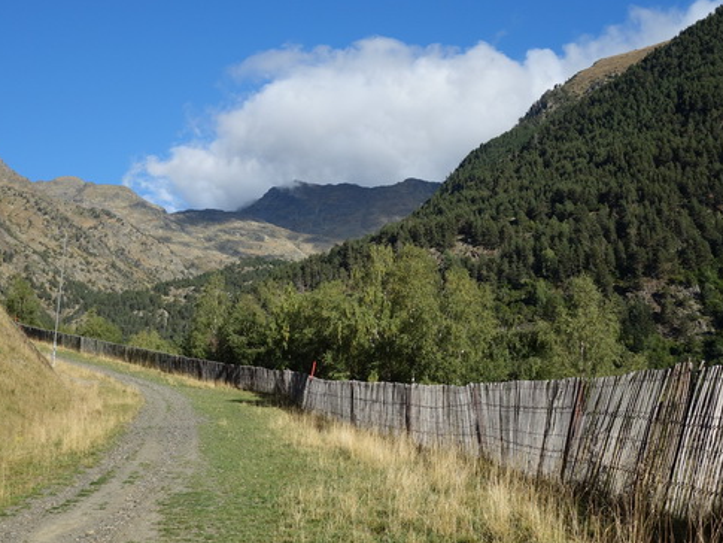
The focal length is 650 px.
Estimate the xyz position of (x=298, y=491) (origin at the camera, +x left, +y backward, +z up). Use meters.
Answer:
(1.09, -11.09, -3.85)

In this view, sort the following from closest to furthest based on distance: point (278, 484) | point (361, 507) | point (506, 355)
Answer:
point (361, 507) → point (278, 484) → point (506, 355)

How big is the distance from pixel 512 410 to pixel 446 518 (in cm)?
457

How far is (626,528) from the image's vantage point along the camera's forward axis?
7.31 m

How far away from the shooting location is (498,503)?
872cm

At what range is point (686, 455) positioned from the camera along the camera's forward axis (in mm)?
6983

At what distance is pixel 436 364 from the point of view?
35207 mm

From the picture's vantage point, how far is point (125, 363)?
2645 inches

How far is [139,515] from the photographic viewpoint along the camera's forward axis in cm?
970

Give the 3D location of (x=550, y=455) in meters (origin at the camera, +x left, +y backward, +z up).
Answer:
(-3.11, -10.53, -3.04)

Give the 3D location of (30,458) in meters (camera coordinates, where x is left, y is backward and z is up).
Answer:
(7.35, -14.08, -4.17)

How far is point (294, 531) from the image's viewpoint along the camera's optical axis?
27.5 feet

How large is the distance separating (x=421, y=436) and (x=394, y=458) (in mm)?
2824

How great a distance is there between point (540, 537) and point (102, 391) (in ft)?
103

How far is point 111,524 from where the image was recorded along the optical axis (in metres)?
9.06

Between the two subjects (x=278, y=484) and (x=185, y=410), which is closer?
(x=278, y=484)

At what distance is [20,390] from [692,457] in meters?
20.3

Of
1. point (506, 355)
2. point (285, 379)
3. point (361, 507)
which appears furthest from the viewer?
point (506, 355)

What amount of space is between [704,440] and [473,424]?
7885mm

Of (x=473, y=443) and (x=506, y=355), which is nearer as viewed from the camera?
(x=473, y=443)

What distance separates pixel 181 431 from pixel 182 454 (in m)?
5.30

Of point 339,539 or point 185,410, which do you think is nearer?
point 339,539

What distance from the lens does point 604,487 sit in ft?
28.0
